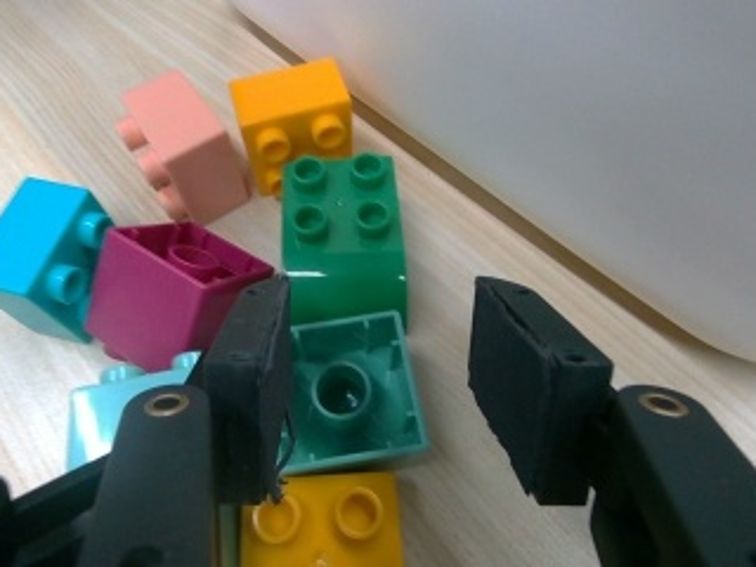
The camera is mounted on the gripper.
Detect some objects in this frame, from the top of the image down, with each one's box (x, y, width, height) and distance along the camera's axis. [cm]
- orange toy block: [229, 59, 123, 137]; 13.8 cm
- pink toy block: [118, 71, 132, 153]; 13.7 cm
- teal toy block: [281, 154, 128, 172]; 13.2 cm
- pink toy block: [85, 222, 189, 151]; 11.9 cm
- teal toy block: [281, 312, 147, 163]; 12.1 cm
- teal toy block: [66, 352, 132, 118]; 10.2 cm
- orange toy block: [241, 472, 163, 95]; 10.0 cm

